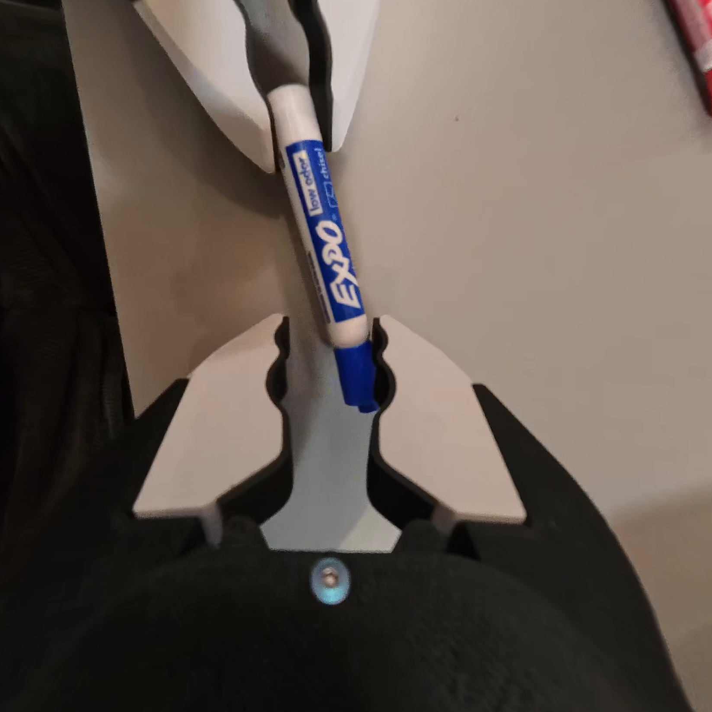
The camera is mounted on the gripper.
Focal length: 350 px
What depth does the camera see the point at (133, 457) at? 7 centimetres
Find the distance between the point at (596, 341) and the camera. 19 centimetres
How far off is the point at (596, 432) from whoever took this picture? 19 centimetres
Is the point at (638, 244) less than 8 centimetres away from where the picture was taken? no
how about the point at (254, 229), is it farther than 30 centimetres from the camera no
